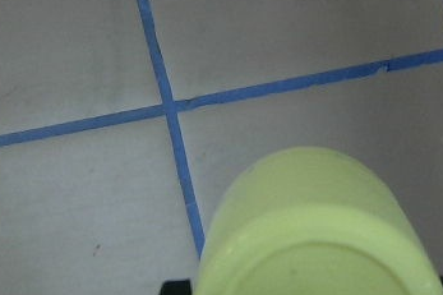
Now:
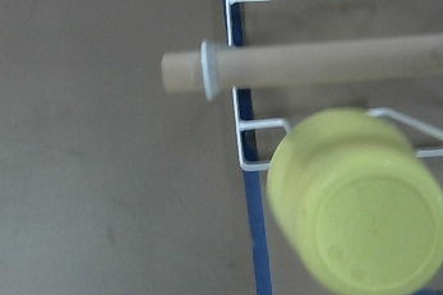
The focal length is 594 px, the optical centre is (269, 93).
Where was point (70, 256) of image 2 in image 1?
[294, 22]
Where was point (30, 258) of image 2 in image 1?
[262, 28]
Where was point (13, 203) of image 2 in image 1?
out of view
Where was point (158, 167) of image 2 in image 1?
out of view
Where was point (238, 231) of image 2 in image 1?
out of view
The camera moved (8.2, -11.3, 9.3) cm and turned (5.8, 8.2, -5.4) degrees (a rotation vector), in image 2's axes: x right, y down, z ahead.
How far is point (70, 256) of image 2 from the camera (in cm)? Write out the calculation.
In image 1: (294, 22)
Lens distortion: small
Without the rotation = (294, 22) rotated by (-5.8, -8.2, 5.4) degrees = (213, 81)
Shift in y = 81 - 256 = -175 px
Pixels from centre = 81 - 93 = -12 px
Depth = (focal length × move down - pixels from centre × move ahead) / shift = (594 × (-11.3) - (-12) × 9.3) / (-175) = (-6712.2 - (-111.6)) / (-175) = -6600.6 / (-175) = 37.7 cm
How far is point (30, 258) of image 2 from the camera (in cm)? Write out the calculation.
In image 1: (262, 28)
Lens distortion: small
Without the rotation = (262, 28) rotated by (-5.8, -8.2, 5.4) degrees = (180, 84)
Shift in y = 84 - 258 = -174 px
Pixels from centre = 84 - 93 = -9 px
Depth = (focal length × move down - pixels from centre × move ahead) / shift = (594 × (-11.3) - (-9) × 9.3) / (-174) = (-6712.2 - (-83.7)) / (-174) = -6628.5 / (-174) = 38.1 cm
